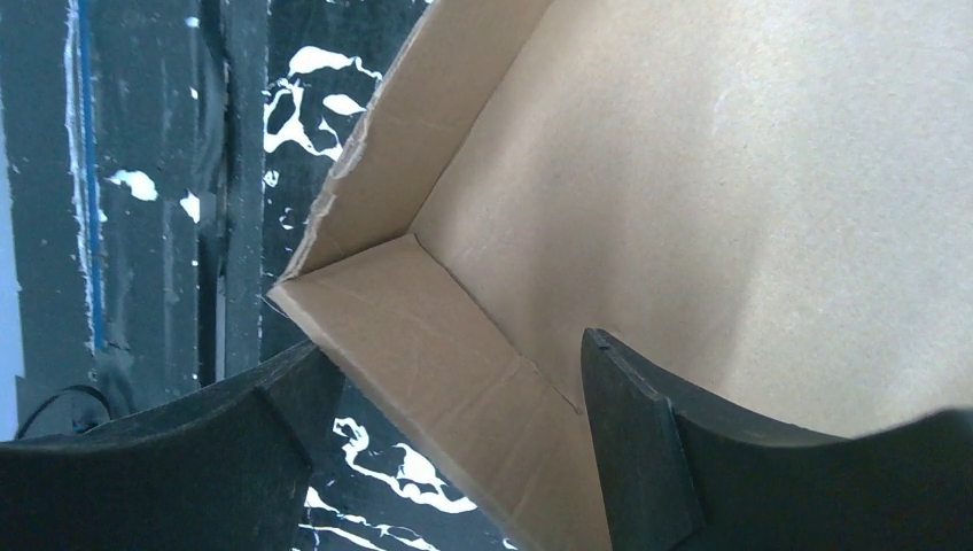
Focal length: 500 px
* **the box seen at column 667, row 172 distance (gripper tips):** 3.1 in
